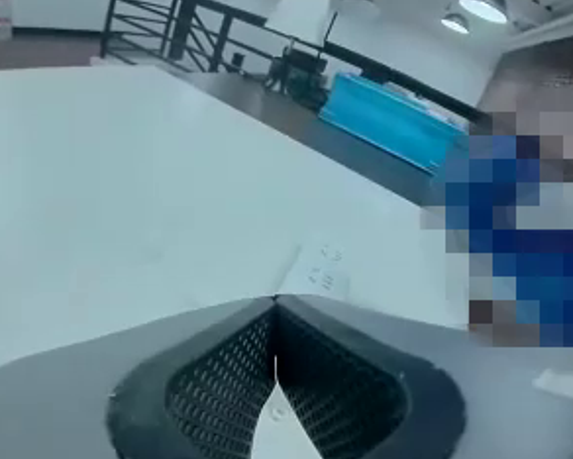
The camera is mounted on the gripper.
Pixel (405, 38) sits 3.8 m from the camera.
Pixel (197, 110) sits 0.5 m from the camera.
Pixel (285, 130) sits 0.6 m from the camera.
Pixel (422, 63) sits 3.9 m from the camera.
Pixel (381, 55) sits 4.0 m from the camera.
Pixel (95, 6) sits 2.5 m from the camera.
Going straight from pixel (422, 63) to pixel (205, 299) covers 5.0 m.
